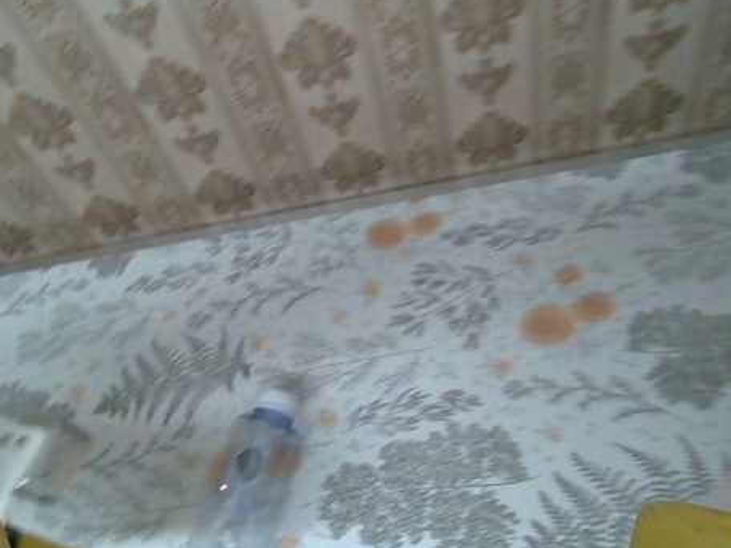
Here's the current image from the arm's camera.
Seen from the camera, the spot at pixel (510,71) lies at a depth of 58.1 centimetres.
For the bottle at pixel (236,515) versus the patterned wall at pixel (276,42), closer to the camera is the bottle.
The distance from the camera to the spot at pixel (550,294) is 54.4 centimetres.
